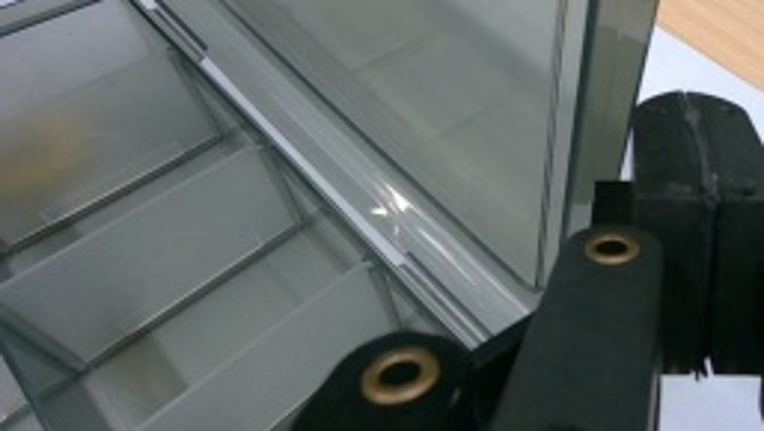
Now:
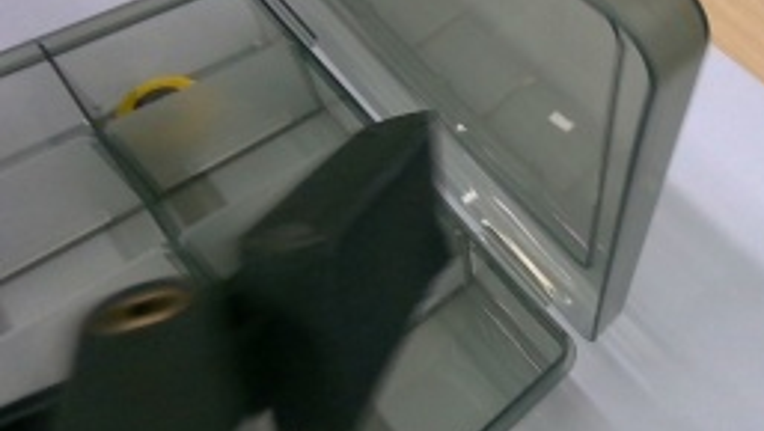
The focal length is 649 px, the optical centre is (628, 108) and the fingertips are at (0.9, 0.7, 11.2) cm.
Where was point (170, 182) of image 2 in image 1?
[21, 236]
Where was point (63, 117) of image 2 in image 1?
out of view
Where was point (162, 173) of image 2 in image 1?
[10, 226]
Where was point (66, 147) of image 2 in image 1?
out of view
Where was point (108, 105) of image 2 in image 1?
out of view
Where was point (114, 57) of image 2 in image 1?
out of view
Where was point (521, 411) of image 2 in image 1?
out of view
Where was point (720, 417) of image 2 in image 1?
out of view
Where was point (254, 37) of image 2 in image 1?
[131, 56]
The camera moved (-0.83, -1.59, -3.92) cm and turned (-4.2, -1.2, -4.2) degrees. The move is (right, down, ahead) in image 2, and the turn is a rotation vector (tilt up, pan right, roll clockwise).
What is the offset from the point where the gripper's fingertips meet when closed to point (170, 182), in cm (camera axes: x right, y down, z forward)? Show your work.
Match in image 1: (21, 236)
Lens distortion: small
Corrected for the turn = (21, 236) rotated by (4.2, 1.2, 4.2) degrees = (46, 142)
Disparity in x = 46 - 170 = -124 px
Pixels from centre = 46 - 628 = -582 px
Depth = (focal length * move right - pixels from centre * move ahead) / disparity = (649 * (-0.83) - (-582) * (-3.92)) / (-124) = (-538.67 - 2281.44) / (-124) = -2820.11 / (-124) = 22.7 cm
Right of the camera ~ -16.2 cm
Down from the camera ~ 2.6 cm
Offset = (right, down, depth) - fingertips = (-16.2, 2.6, 22.7) - (0.9, 0.7, 11.2) = (-17.1, 1.9, 11.5) cm
Between the fingers? no
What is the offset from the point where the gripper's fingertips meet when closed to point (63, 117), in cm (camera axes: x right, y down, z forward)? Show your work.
Match in image 1: out of view, so can't triangulate
Estimated depth ~ 23.3 cm
Right of the camera ~ -20.5 cm
Down from the camera ~ 0.3 cm
Offset = (right, down, depth) - fingertips = (-20.5, 0.3, 23.3) - (0.9, 0.7, 11.2) = (-21.4, -0.4, 12.1) cm
Between the fingers? no
